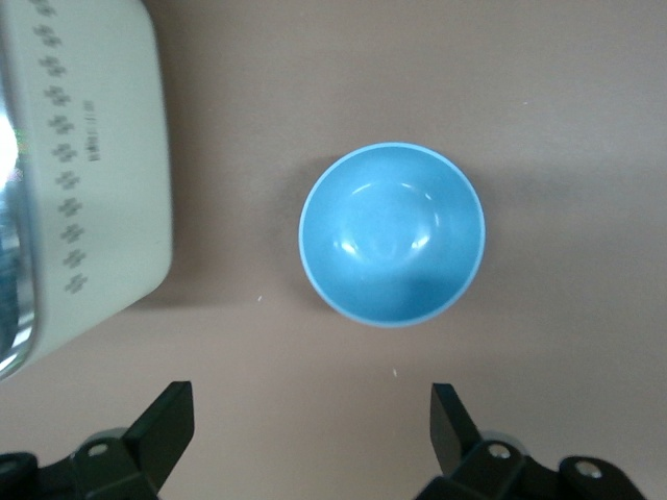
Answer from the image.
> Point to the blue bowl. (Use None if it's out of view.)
(x=392, y=233)
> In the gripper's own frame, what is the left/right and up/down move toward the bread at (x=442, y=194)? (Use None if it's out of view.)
None
